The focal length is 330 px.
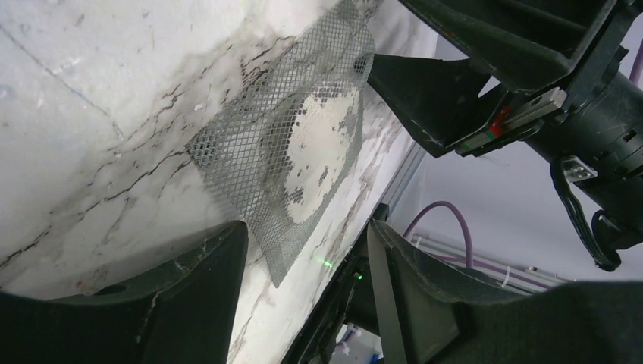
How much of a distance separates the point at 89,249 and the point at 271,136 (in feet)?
0.28

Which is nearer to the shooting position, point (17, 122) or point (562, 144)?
point (17, 122)

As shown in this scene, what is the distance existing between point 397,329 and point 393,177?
31.1 centimetres

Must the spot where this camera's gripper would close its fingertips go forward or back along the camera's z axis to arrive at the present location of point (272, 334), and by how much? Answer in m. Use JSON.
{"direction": "forward", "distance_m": 0.067}

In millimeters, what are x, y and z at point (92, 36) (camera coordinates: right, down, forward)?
(-56, -36, 78)

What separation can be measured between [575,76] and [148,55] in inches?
6.89

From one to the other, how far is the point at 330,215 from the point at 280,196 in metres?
0.08

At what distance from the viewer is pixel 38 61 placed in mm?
70

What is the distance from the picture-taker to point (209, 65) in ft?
0.36

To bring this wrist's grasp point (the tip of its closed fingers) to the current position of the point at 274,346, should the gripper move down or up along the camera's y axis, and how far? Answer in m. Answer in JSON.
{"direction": "down", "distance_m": 0.091}

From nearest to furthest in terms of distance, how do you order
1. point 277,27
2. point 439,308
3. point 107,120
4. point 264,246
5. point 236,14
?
point 439,308 → point 107,120 → point 236,14 → point 277,27 → point 264,246

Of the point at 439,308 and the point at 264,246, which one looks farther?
the point at 264,246

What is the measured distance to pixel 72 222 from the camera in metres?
0.09

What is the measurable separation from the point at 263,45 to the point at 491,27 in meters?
0.10

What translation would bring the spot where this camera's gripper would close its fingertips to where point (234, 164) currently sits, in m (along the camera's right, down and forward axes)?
(-0.030, -0.028, -0.013)

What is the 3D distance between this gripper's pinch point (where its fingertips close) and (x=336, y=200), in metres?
0.10

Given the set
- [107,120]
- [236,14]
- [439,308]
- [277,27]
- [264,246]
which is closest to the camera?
[439,308]

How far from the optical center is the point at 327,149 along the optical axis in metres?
0.21

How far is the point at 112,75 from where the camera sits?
8.4 centimetres

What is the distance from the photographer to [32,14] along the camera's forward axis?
6.7 centimetres

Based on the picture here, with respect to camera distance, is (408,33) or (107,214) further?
(408,33)

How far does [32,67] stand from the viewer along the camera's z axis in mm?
70

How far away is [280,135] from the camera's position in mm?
160

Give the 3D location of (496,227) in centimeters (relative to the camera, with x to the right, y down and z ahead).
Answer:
(31.0, 7.6, 59.0)

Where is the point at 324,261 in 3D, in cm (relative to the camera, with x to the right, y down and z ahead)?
(0.0, 6.0, 26.4)

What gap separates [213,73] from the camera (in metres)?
0.11
